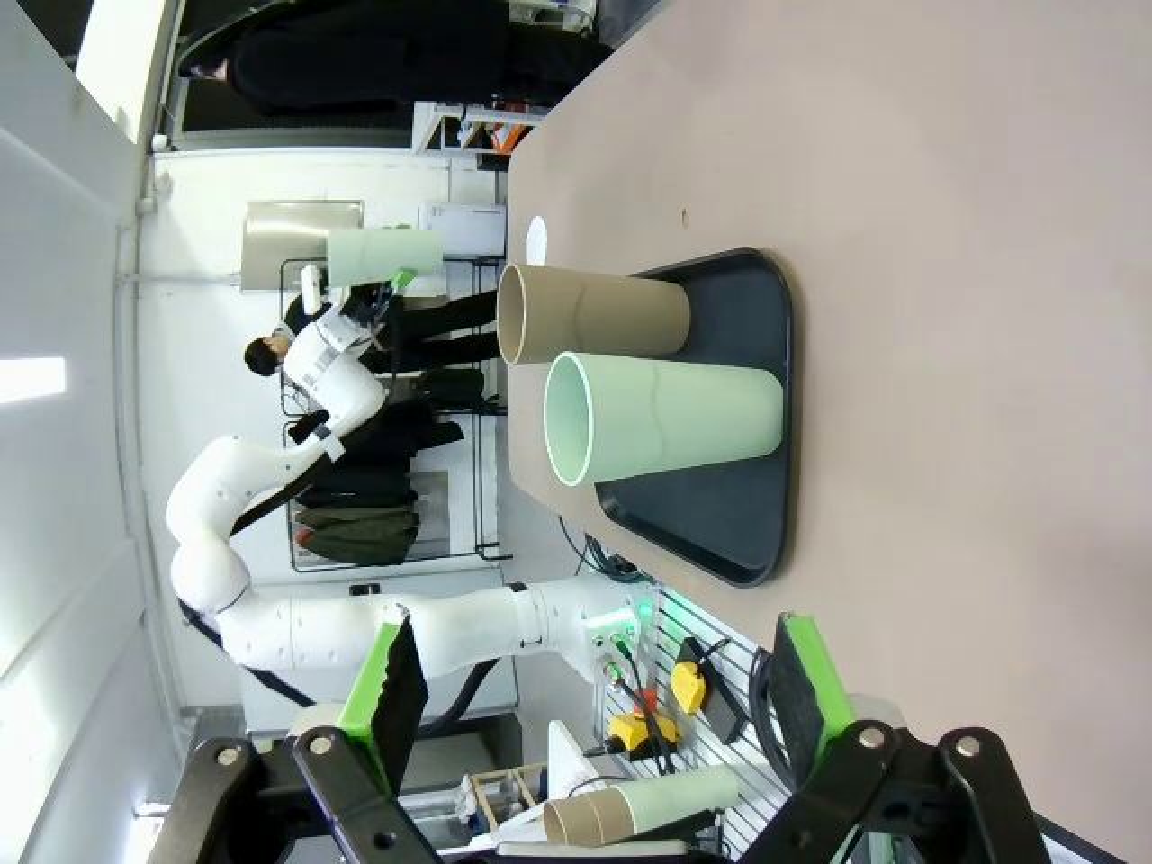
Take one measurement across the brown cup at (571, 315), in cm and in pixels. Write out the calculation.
Physical size ≈ 17.5 cm
Edges: (495, 315), (692, 315)
Apparent size = 692 - 495 = 197 px
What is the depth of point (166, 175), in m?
3.340
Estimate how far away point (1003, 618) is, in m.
0.287
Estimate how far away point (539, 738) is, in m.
4.078
